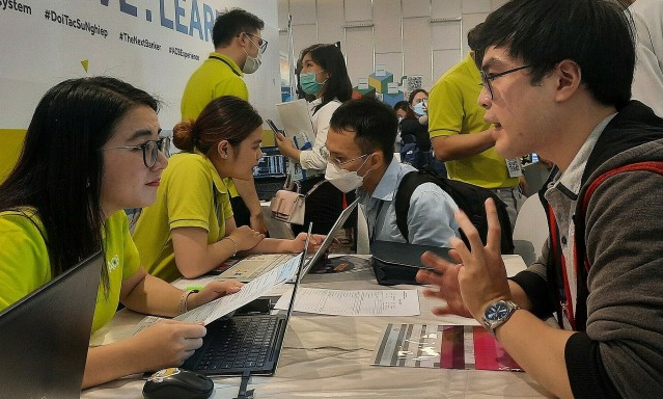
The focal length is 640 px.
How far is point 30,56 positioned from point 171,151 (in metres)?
1.31

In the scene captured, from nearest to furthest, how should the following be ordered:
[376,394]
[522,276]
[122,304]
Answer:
[376,394]
[522,276]
[122,304]

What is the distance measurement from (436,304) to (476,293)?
0.49 m

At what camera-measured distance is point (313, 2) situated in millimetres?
10374

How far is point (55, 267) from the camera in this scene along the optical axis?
4.05ft

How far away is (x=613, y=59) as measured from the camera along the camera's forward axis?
1.07 meters

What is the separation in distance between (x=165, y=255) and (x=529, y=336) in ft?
4.98

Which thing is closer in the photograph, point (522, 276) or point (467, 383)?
point (467, 383)

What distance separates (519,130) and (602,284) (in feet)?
1.14

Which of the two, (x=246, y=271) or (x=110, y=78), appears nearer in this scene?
(x=110, y=78)

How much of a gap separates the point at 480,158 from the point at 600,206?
1918 millimetres

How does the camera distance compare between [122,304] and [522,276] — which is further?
[122,304]

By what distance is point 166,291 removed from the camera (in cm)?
166

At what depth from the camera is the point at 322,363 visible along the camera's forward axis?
1.21 meters

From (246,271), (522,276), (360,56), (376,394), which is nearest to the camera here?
(376,394)

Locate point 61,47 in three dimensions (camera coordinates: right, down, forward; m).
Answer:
(-0.98, -0.55, 2.32)

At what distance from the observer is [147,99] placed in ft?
5.16

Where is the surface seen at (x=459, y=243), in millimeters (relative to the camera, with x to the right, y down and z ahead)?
(223, 77, 1115)

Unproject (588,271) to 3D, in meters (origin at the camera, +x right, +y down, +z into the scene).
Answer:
(0.40, 0.11, 0.99)

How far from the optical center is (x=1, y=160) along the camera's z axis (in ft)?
6.60

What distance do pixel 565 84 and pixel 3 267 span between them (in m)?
1.01

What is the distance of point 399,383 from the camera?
109 centimetres

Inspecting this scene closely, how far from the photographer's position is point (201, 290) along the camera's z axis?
1615mm
